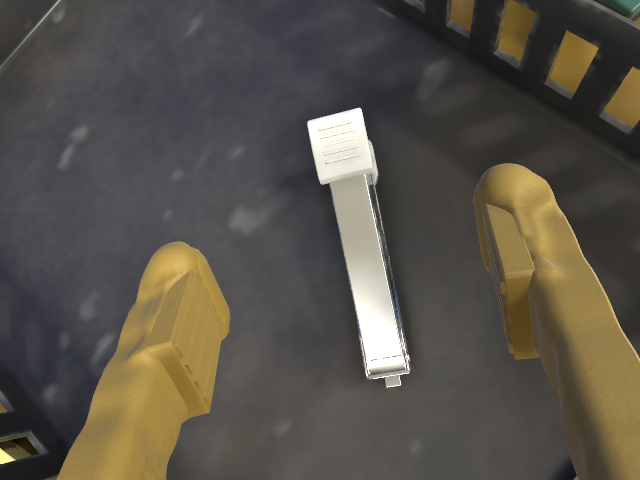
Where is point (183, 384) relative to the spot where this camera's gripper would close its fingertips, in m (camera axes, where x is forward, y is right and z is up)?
(-0.026, -0.035, -0.027)

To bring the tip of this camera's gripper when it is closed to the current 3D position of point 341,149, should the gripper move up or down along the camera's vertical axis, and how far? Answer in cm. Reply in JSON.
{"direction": "up", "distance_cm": 3.8}

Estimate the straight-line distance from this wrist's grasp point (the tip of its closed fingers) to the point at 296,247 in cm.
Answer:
9.1

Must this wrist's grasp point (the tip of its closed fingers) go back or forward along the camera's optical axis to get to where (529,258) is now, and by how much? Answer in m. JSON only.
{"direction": "back", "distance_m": 0.040}

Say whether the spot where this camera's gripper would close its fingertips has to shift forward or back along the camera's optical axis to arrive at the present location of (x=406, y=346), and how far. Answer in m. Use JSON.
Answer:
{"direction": "forward", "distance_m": 0.063}

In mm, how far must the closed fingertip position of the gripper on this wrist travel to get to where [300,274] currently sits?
88

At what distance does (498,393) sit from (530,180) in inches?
4.30

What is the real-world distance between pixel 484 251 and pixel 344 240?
0.244 feet

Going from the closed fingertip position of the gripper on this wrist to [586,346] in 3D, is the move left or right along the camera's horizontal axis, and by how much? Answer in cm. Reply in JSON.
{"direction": "right", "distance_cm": 3.4}

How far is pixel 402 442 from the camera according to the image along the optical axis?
198 millimetres

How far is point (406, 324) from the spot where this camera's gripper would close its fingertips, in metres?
0.083

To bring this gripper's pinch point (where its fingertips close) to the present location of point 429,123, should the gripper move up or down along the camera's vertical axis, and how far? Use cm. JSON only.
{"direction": "up", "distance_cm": 5.5}

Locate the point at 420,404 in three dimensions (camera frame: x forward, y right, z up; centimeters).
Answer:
(20.0, 3.9, -6.4)

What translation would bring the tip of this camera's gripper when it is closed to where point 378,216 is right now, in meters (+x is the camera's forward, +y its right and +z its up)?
(0.083, 0.019, 0.014)

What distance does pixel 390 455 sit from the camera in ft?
0.650

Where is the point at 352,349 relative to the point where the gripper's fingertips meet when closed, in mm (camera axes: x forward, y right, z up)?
(75, 7, -41)

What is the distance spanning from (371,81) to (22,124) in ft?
0.612

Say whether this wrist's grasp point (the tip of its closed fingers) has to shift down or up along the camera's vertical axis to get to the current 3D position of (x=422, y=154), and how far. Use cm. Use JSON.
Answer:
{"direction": "up", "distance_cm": 4.1}

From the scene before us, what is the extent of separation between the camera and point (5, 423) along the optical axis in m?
0.212

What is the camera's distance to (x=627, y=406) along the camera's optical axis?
0.217 ft
